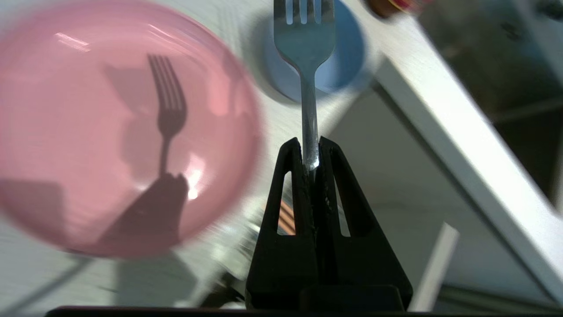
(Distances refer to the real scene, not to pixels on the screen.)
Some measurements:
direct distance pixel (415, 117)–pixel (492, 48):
46.1 centimeters
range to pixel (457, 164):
46.9 centimeters
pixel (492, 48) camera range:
70.5 centimeters
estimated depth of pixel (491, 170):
46.8 centimeters
